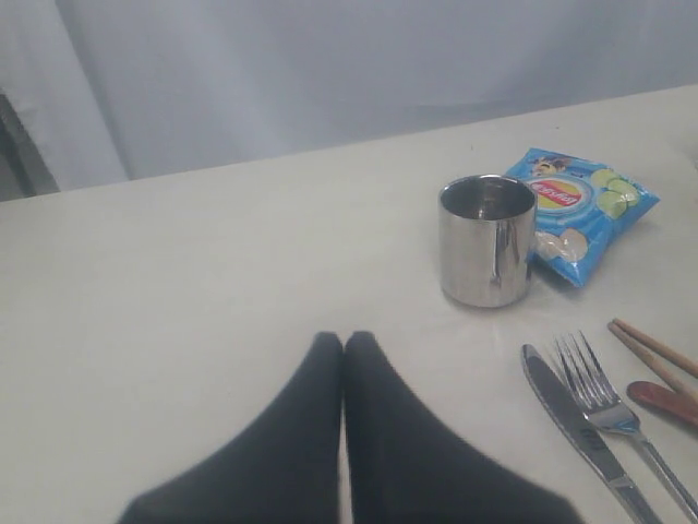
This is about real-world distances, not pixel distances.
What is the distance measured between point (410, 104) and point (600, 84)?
34.9cm

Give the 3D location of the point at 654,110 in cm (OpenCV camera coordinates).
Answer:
(36.9, -15.2, 64.9)

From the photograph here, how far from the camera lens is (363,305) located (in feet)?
1.323

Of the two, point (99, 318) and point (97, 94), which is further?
point (97, 94)

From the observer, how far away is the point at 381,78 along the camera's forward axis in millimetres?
910

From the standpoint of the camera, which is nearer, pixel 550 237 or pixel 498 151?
pixel 550 237

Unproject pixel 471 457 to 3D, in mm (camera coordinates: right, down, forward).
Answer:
(16, 27, 67)

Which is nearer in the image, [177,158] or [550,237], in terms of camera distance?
[550,237]

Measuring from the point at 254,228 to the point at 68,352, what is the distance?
0.631 feet

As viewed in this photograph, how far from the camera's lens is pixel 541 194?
0.426 metres

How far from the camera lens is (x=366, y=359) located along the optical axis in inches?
3.95

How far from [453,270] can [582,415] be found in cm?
12.0

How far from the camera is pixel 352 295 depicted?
415mm

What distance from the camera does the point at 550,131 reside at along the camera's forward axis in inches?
24.99

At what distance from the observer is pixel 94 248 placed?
52.5 cm

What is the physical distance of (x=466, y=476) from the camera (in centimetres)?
6.2

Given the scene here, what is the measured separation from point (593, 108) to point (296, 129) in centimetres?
47.7

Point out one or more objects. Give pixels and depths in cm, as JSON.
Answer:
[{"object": "chip bag", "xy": [582, 207], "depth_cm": 40.2}]
